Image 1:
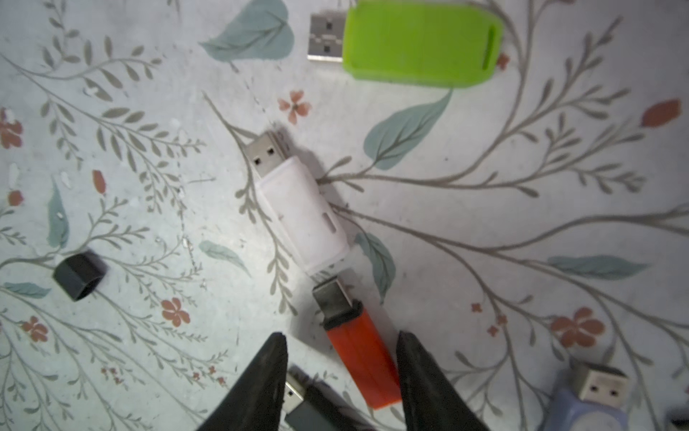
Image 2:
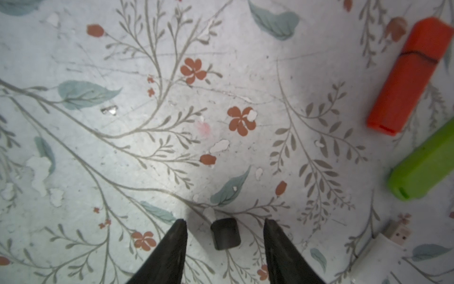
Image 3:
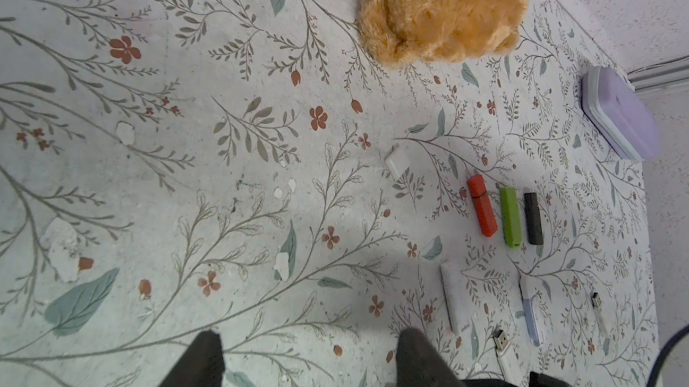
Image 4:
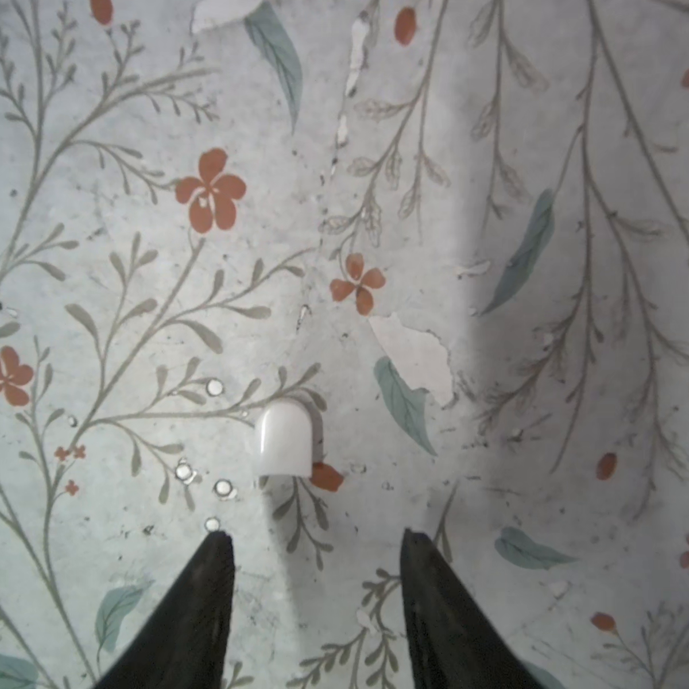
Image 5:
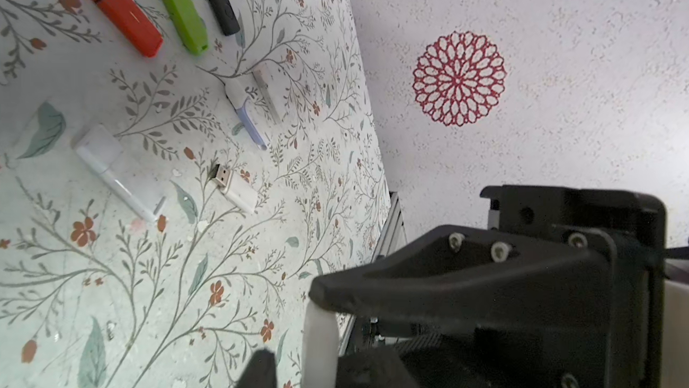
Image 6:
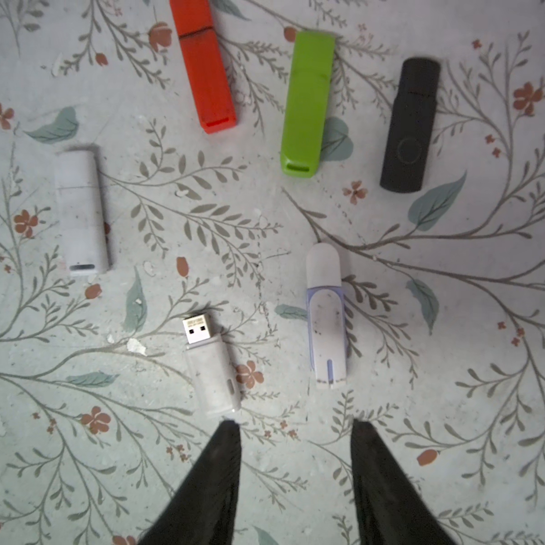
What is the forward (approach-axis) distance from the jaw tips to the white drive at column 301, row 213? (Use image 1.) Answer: 1.3 centimetres.
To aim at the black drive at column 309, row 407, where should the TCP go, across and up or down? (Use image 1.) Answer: Left: 1.4 centimetres / down: 2.8 centimetres.
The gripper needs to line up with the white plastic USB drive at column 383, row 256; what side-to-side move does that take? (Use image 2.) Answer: Right: 10.6 centimetres.
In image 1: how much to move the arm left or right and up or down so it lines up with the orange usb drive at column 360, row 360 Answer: Right: 0.7 centimetres / down: 0.2 centimetres.
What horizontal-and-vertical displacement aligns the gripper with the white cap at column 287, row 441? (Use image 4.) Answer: Left: 0.9 centimetres / up: 1.4 centimetres.
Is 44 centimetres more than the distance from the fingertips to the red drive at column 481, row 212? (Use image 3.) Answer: Yes.
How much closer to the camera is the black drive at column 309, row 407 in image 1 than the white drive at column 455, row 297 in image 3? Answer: 19.9 centimetres.
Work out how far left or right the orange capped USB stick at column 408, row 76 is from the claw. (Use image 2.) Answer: Right: 9.6 centimetres.
